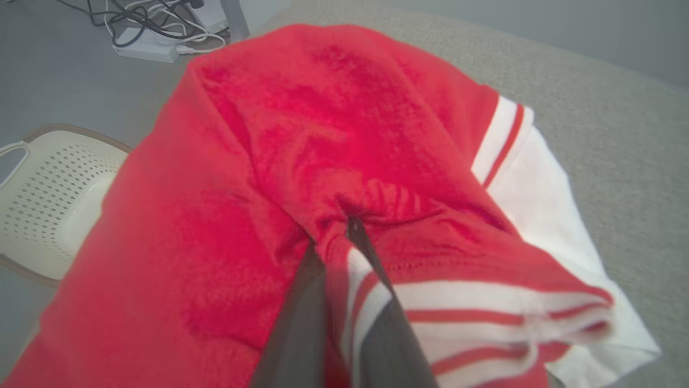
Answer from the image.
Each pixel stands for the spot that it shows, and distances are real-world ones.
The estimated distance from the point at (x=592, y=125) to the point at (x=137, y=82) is 1030 millimeters.
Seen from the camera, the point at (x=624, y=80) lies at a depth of 222 millimeters.
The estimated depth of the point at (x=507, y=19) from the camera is 410 millimeters.
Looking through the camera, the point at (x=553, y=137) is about 184 millimeters away.
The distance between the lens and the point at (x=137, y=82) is 780 millimeters.
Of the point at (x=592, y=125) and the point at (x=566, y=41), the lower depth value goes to the point at (x=592, y=125).
